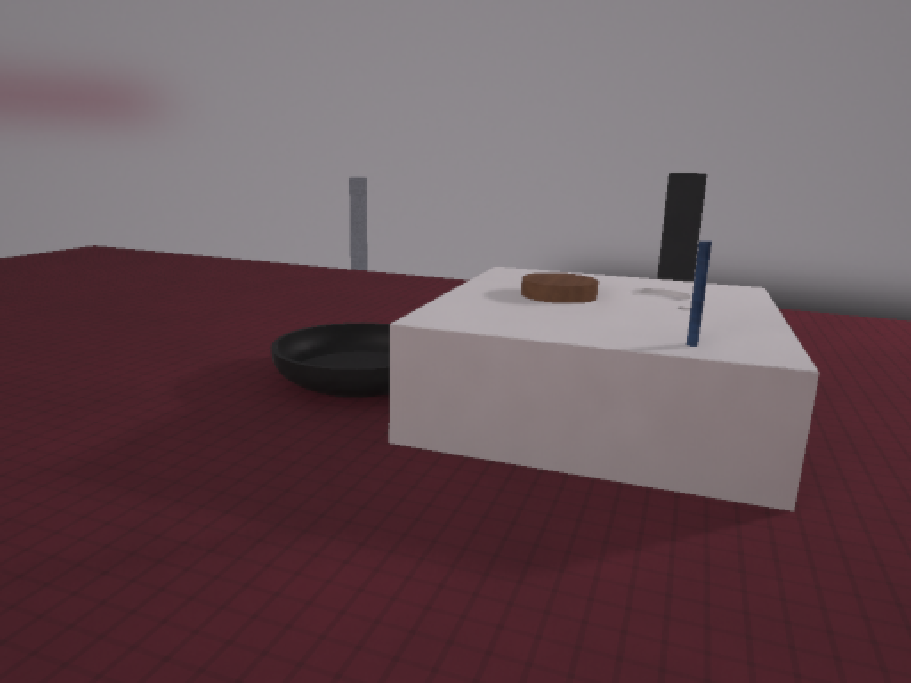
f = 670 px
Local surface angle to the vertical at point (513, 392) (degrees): 0
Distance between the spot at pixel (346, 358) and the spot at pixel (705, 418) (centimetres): 23.8
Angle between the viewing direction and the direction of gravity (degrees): 74
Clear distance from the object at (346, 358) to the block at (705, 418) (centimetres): 0.4
